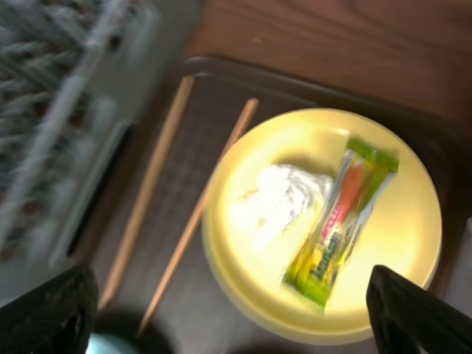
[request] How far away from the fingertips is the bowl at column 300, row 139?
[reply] about 8.5 inches
